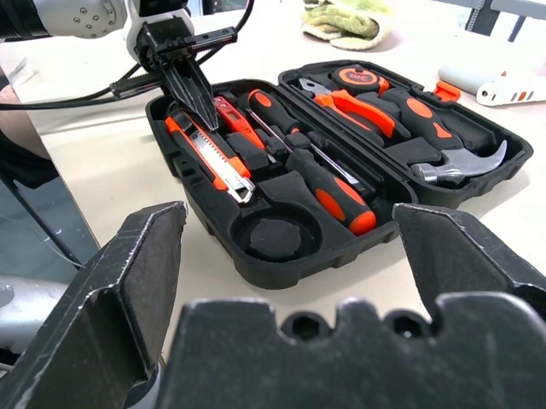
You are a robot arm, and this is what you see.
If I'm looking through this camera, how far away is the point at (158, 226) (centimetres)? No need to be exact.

The depth is 8 centimetres.

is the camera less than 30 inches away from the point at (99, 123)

yes

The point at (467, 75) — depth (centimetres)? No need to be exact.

I'd estimate 43 centimetres.

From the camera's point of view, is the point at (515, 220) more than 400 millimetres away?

no

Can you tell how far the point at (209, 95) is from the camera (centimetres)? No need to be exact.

About 31 centimetres from the camera.

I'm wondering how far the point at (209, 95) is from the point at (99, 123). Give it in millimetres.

~131 millimetres

